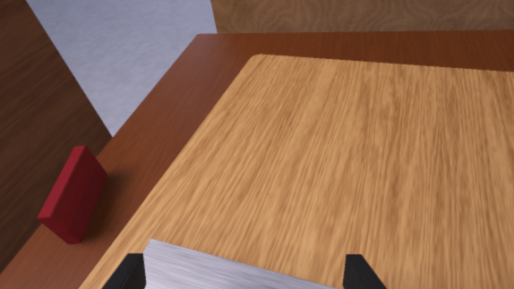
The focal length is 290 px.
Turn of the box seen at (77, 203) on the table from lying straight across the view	87 deg
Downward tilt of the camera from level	43 deg
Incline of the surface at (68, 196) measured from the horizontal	90 deg
